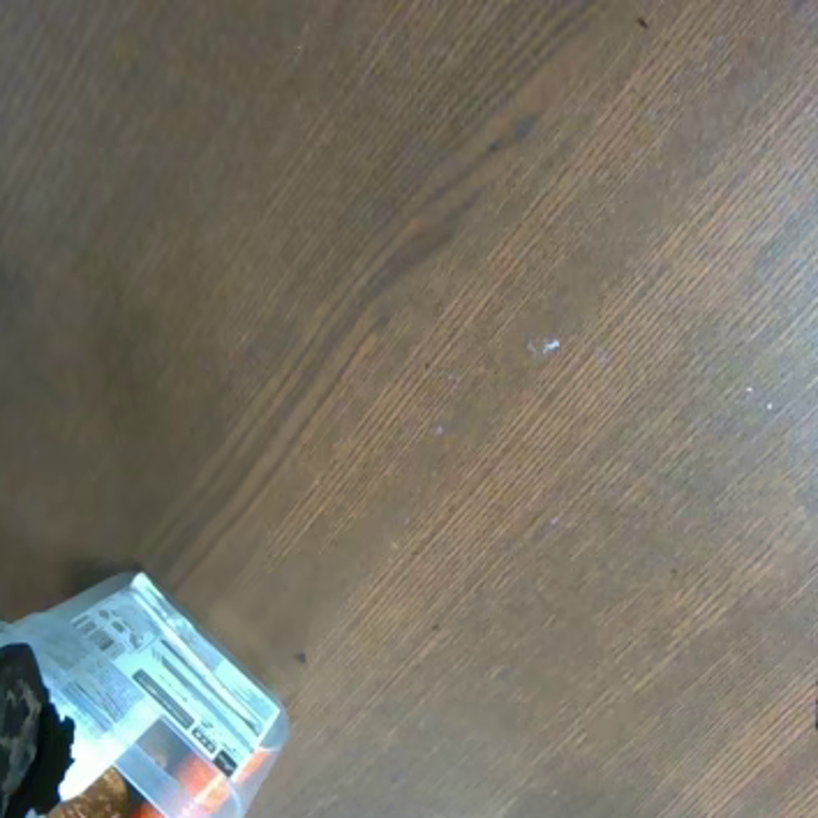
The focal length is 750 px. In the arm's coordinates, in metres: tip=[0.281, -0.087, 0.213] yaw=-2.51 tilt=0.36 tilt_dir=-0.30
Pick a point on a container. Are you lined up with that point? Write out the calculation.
Container: at (172, 712)
Going straight down, the gripper lands at: (524, 422)
Offset right in the picture: about -0.132 m
Offset up in the picture: about -0.114 m
Picture right, in the arm's axes = (cos(yaw), sin(yaw)) = (cos(-2.51), sin(-2.51)) = (-0.807, -0.590)
Picture up, in the arm's axes = (-sin(yaw), cos(yaw)) = (0.590, -0.807)
Move = offset right * picture right + offset up * picture up = -0.132 * (-0.807, -0.590) + (-0.114) * (0.590, -0.807) = (0.039, 0.170) m
New position = tip + move = (0.281, -0.087) + (0.039, 0.170) = (0.320, 0.083) m
Distance to move = sqrt(0.039^2 + 0.170^2) = 0.174 m
Lined up (within 0.02 m)? 0.174 >= 0.02, so no
